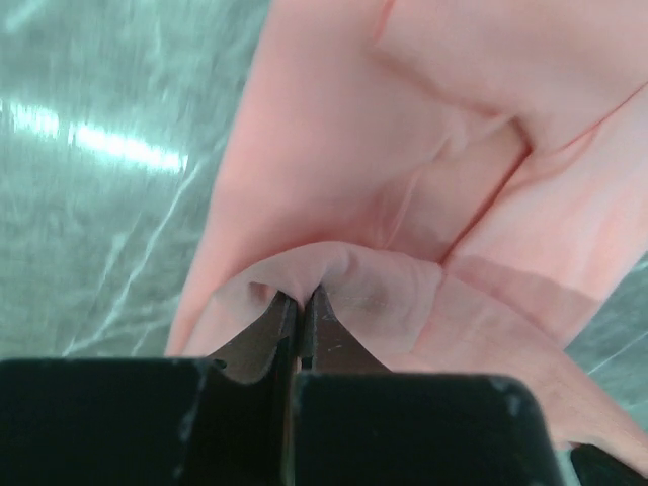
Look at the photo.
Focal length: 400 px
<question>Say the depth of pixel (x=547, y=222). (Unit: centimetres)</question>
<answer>19.5cm</answer>
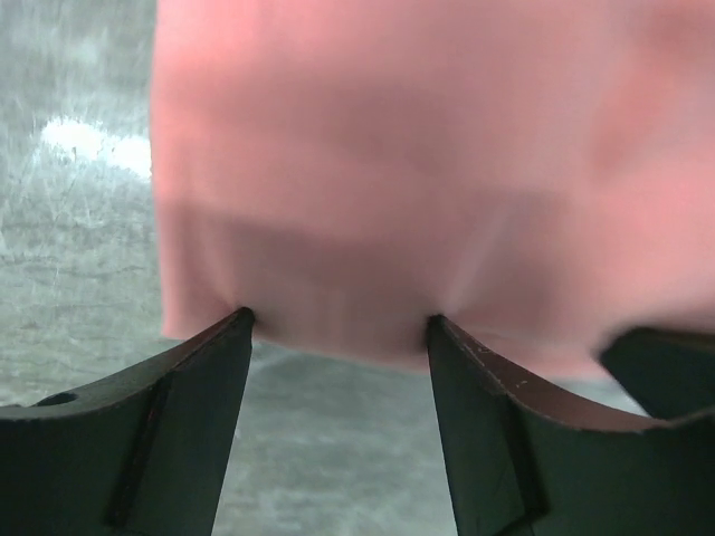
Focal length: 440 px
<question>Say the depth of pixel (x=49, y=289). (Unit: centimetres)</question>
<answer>14.6cm</answer>
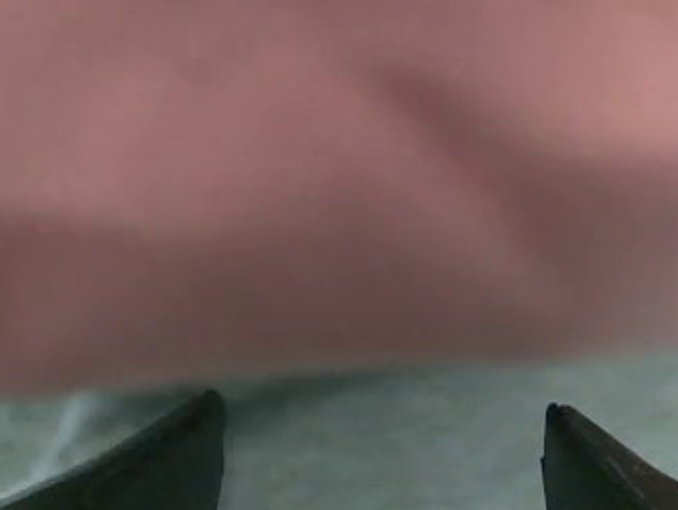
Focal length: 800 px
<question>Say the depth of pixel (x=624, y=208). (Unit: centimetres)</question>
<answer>14.2cm</answer>
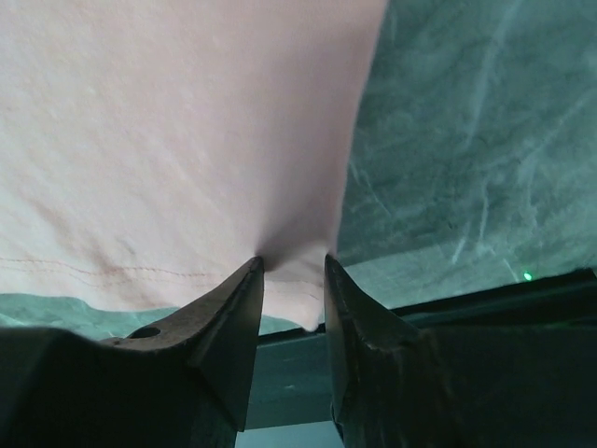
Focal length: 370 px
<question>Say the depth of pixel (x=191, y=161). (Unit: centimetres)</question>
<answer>12.0cm</answer>
